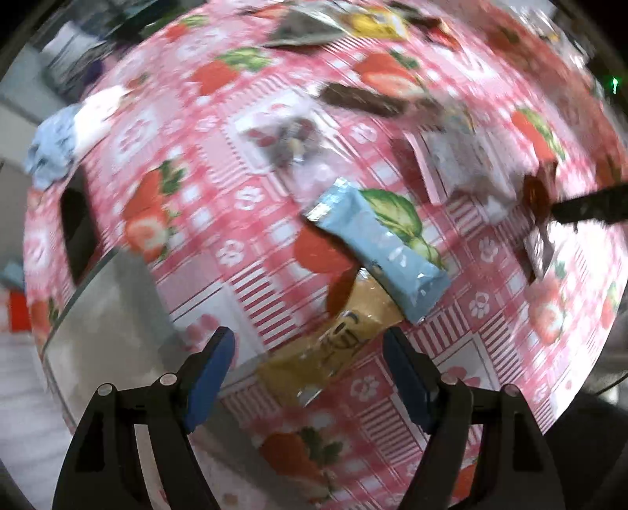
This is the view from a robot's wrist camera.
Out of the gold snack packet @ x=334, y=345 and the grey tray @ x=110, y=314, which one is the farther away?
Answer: Measured from the camera, the farther of the gold snack packet @ x=334, y=345 and the grey tray @ x=110, y=314 is the grey tray.
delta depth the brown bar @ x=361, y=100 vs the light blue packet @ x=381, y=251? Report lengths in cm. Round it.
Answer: The brown bar @ x=361, y=100 is more remote from the camera than the light blue packet @ x=381, y=251 by 2 centimeters.
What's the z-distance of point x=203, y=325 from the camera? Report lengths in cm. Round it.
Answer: By my estimate, point x=203, y=325 is 17 centimeters from the camera.
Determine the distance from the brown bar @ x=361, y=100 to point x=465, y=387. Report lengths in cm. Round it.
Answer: Taking depth into account, the brown bar @ x=361, y=100 and point x=465, y=387 are 22 centimeters apart.
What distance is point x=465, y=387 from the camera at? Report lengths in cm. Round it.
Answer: The distance between the lens and point x=465, y=387 is 6 centimeters.
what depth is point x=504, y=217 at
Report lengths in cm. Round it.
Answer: In this image, the depth of point x=504, y=217 is roughly 15 centimeters.
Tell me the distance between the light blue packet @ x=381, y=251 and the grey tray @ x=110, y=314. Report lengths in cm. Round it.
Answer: Straight-line distance, the light blue packet @ x=381, y=251 to the grey tray @ x=110, y=314: 24 centimeters.
